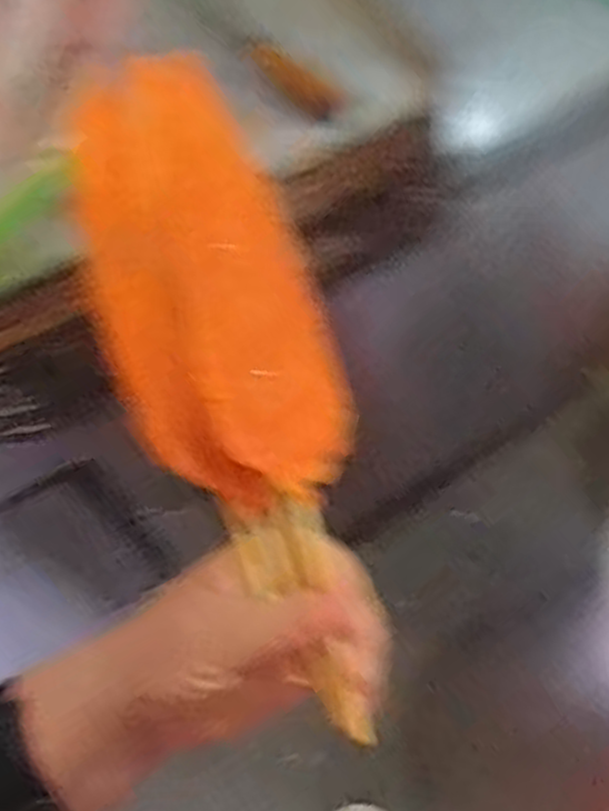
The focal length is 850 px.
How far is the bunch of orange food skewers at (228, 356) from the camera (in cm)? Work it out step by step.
Opposite edges: (124, 60), (316, 588)
True size ≈ 22.7 cm
Apparent size = √((316 - 124)² + (588 - 60)²) = 562 px
Distance = focal length · true size / apparent size = 850 · 22.7 / 562 = 34.3 cm
